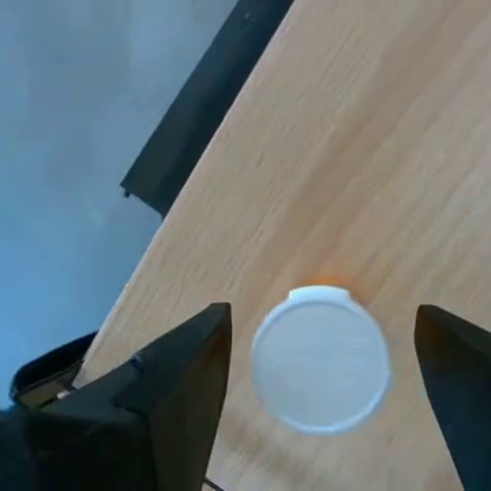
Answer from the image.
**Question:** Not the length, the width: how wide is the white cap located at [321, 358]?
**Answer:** Just about 0.027 metres.

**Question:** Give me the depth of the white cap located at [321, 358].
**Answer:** Approximately 0.082 metres.

